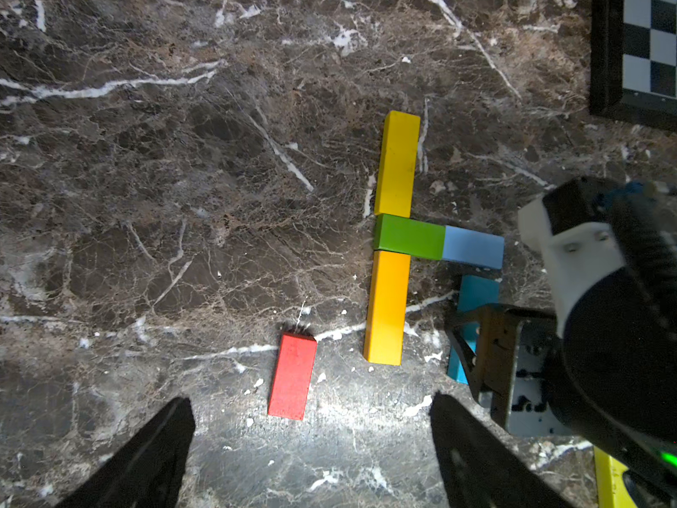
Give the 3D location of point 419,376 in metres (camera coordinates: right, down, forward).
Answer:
(0.072, 0.105, 0.276)

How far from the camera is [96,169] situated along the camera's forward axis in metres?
0.215

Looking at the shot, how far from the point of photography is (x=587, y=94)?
33.7 centimetres

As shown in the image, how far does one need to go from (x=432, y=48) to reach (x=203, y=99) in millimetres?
230

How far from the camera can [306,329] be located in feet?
0.829

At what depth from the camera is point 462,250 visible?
0.275m

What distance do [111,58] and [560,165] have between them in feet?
1.453

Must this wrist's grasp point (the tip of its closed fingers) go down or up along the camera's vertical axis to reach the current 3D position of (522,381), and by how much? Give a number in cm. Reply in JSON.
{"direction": "down", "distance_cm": 2.1}

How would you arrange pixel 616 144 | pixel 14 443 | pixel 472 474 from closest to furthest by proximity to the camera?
pixel 472 474
pixel 14 443
pixel 616 144

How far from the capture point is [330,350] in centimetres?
25.7

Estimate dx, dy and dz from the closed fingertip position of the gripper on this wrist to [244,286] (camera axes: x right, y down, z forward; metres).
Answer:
(-0.072, -0.021, 0.145)

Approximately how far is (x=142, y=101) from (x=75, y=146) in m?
0.065

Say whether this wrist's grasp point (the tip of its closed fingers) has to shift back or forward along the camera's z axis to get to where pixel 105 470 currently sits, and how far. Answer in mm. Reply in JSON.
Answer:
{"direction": "back", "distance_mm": 36}

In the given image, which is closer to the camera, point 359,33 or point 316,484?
point 316,484

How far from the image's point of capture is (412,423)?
0.893 feet

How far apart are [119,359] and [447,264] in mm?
299

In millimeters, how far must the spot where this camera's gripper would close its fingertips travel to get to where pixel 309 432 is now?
182

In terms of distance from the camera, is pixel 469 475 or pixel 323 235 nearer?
pixel 469 475

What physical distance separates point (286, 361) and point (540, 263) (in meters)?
0.268

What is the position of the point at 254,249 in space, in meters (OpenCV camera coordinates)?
(-0.075, -0.003, 0.244)

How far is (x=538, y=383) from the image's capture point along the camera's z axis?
0.598 ft

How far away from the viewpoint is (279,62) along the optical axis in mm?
257

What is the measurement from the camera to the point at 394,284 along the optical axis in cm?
25.8

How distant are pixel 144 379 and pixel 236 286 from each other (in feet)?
0.331

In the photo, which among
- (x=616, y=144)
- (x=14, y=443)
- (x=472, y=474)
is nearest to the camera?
(x=472, y=474)

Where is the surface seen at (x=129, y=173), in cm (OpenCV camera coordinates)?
(-17.8, -6.4, 22.2)
